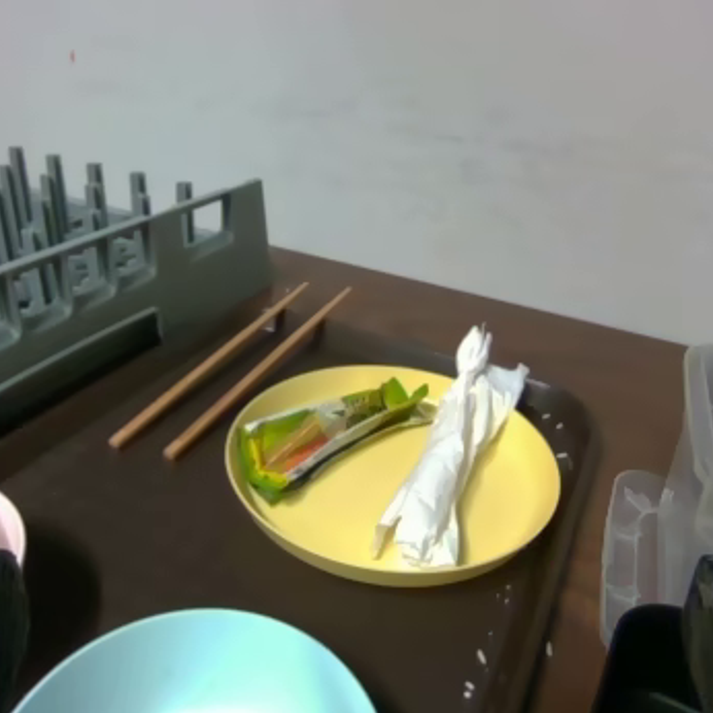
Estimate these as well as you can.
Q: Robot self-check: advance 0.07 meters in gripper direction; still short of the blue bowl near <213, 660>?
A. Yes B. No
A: A.
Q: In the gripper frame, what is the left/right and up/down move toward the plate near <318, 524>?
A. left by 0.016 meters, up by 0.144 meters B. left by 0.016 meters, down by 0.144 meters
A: B.
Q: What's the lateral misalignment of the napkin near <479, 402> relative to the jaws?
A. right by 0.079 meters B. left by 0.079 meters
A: A.
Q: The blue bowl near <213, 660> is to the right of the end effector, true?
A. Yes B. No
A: B.
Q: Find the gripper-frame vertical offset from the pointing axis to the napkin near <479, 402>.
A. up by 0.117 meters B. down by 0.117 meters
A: B.
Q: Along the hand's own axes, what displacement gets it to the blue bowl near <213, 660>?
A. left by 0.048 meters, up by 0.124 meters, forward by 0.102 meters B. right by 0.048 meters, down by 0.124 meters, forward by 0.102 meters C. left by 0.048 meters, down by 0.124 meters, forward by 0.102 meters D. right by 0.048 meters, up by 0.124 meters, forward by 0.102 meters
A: C.
